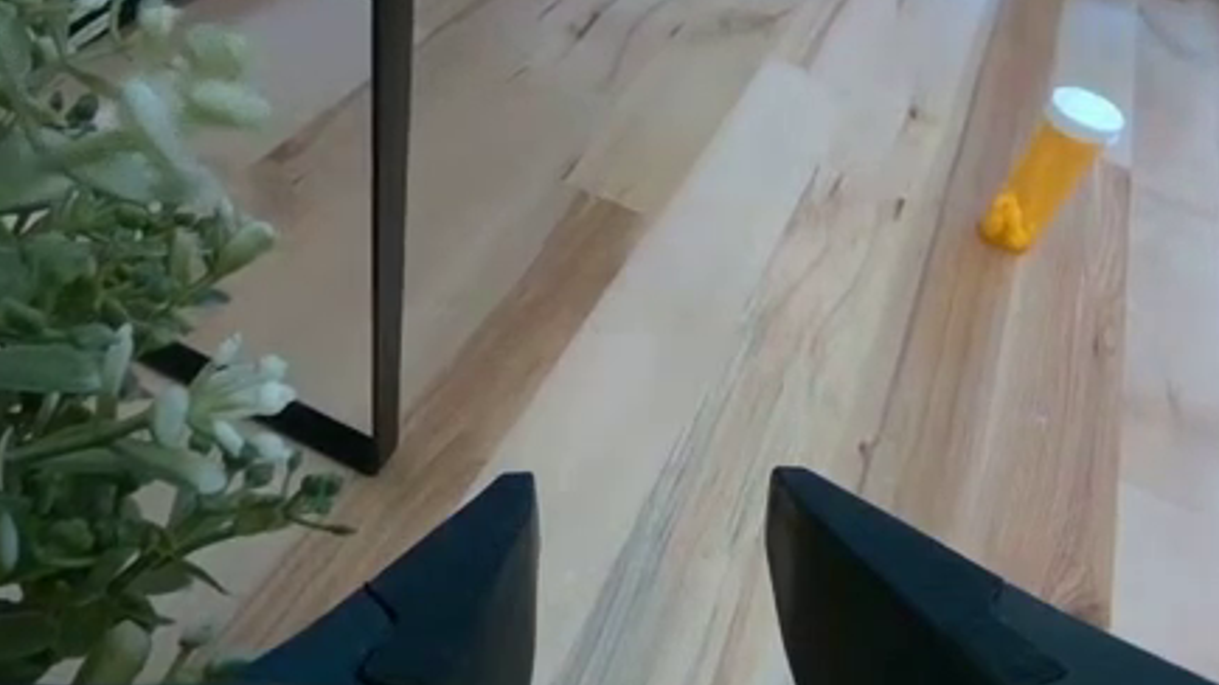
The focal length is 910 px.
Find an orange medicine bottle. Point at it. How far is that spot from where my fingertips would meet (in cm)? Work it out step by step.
Where the fingertips would meet: pixel (652, 513), depth ≈ 11.0 cm
Orange medicine bottle: pixel (1079, 124), depth ≈ 31.9 cm
Forward = object depth - fingertip depth = 31.9 - 11.0 = 20.9 cm
Right of the fingertips ≈ 17.1 cm
Down from the fingertips ≈ -10.0 cm
Total distance = √(forward² + right² + down²) = √(20.9² + 17.1² + (-10.0)²) = 28.8 cm
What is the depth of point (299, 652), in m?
0.064
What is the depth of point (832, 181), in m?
0.376
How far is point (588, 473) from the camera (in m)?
0.258
